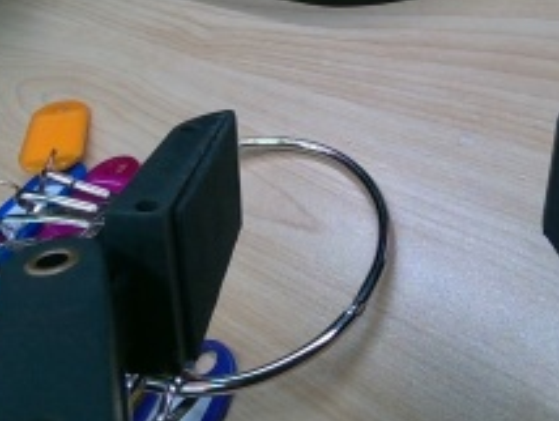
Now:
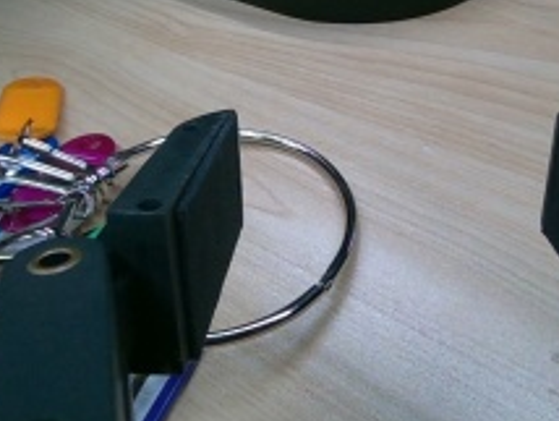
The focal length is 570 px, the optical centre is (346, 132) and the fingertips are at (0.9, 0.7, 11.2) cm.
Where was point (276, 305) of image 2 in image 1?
[311, 333]
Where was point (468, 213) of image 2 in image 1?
[514, 210]
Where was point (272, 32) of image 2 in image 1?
[295, 24]
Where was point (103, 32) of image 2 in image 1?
[126, 44]
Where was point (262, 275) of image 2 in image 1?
[295, 299]
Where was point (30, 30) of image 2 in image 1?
[56, 50]
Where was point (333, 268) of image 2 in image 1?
[366, 287]
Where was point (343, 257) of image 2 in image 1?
[377, 274]
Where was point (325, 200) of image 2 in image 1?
[356, 208]
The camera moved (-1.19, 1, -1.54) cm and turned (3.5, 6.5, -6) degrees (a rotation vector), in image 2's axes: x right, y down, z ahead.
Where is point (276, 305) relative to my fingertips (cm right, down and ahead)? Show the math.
In image 1: (311, 333)
Lens distortion: small
With the camera's turn undone = (311, 333) rotated by (-3.5, -6.5, 6) degrees = (220, 368)
Shift in y = 368 - 305 = 63 px
Pixels from centre = 368 - 132 = 236 px
Depth = (focal length × move down - pixels from centre × move ahead) / shift = (570 × 1 - 236 × (-1.54)) / 63 = (570 - (-363.44)) / 63 = 933.44 / 63 = 14.8 cm
Right of the camera = (x - centre x) × depth / focal length = (276 - 346) × 14.8 / 570 = -1.8 cm
Down from the camera = (y - centre y) × depth / focal length = (305 - 132) × 14.8 / 570 = 4.5 cm
From the fingertips = (right, down, depth) - fingertips = (-1.8, 4.5, 14.8) - (0.9, 0.7, 11.2) = (-2.7, 3.8, 3.6) cm
If I closed now, would that point be between the fingertips? no
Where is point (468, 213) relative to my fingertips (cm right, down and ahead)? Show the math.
In image 1: (514, 210)
Lens distortion: small
With the camera's turn undone = (514, 210) rotated by (-3.5, -6.5, 6) degrees = (437, 257)
Shift in y = 257 - 213 = 44 px
Pixels from centre = 257 - 132 = 125 px
Depth = (focal length × move down - pixels from centre × move ahead) / shift = (570 × 1 - 125 × (-1.54)) / 44 = (570 - (-192.5)) / 44 = 762.5 / 44 = 17.3 cm
Right of the camera = (x - centre x) × depth / focal length = (468 - 346) × 17.3 / 570 = 3.7 cm
Down from the camera = (y - centre y) × depth / focal length = (213 - 132) × 17.3 / 570 = 2.5 cm
From the fingertips = (right, down, depth) - fingertips = (3.7, 2.5, 17.3) - (0.9, 0.7, 11.2) = (2.8, 1.8, 6.1) cm
If I closed now, would that point be between the fingertips? no
